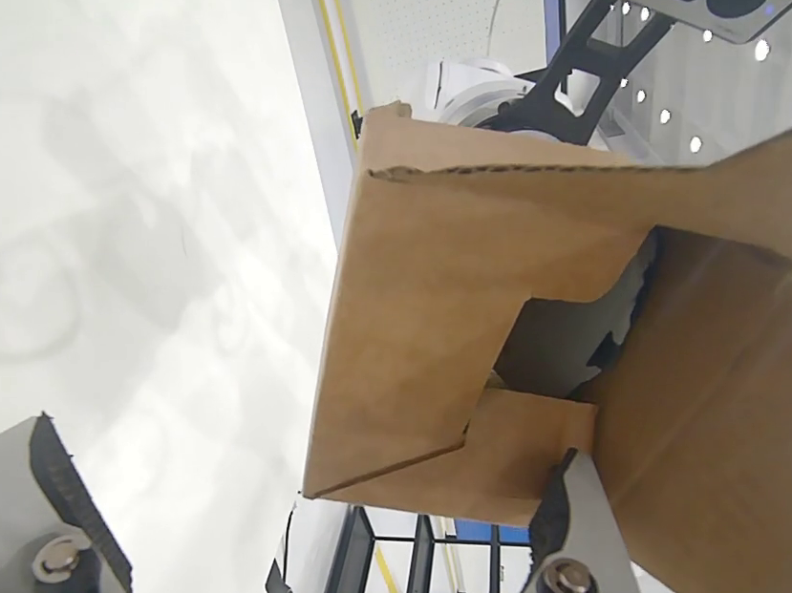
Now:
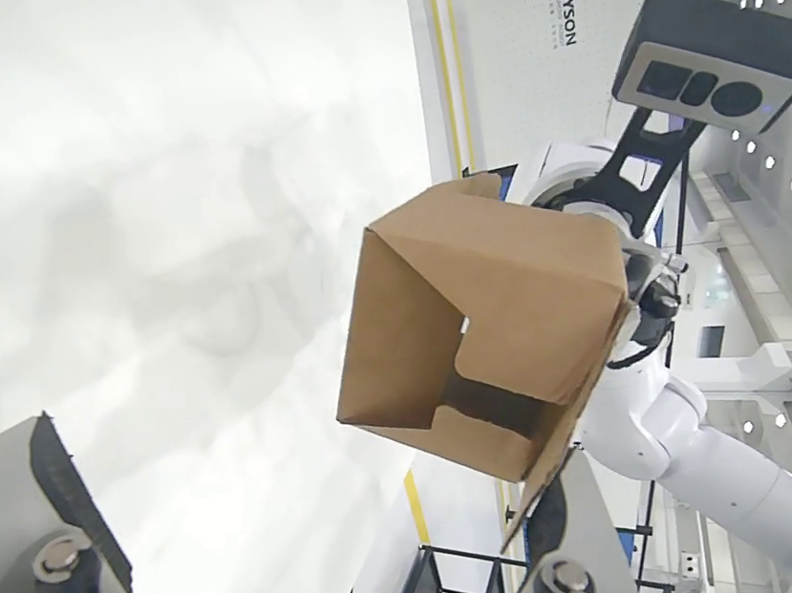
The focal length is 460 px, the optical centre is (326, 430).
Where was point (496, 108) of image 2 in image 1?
[379, 46]
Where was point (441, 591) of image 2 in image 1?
[375, 540]
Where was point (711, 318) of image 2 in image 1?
hidden
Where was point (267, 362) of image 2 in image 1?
[122, 347]
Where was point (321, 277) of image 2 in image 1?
[182, 239]
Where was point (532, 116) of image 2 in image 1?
[415, 53]
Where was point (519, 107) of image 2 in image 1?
[401, 44]
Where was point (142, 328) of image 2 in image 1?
out of view
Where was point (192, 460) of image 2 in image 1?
hidden
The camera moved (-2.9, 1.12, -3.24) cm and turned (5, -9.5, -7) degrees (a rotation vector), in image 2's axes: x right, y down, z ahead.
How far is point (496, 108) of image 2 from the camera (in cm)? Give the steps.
Same point in image 1: (379, 46)
Lens distortion: too large to triangulate
Depth by eye ≈ 248.1 cm
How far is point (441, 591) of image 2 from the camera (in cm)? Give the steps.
Same point in image 1: (375, 540)
Lens distortion: small
Without the rotation = (375, 540) rotated by (-5, 9.5, 7) degrees = (439, 598)
Disparity in y = 598 − 591 = 7 px, too small to triangulate
Depth by eye ≈ 240.9 cm
